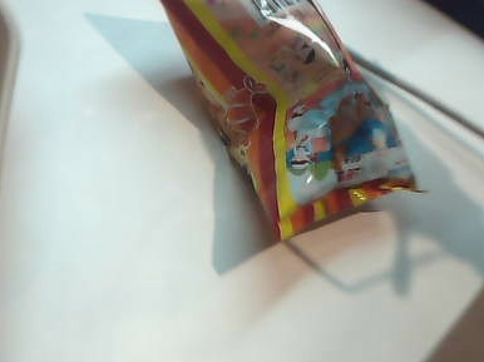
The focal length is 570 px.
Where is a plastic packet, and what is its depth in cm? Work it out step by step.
Pixel: (299, 118)
Edge pixels: (207, 104), (338, 38)
Size in pixels = sqrt((338 - 207)**2 + (104 - 38)**2) = 147 px
Physical size ~ 8.5 cm
Distance = focal length * physical size / size in pixels = 570 * 8.5 / 147 = 33.0 cm
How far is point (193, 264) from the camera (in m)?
0.32
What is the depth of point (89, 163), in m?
0.32
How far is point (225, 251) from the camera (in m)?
0.33
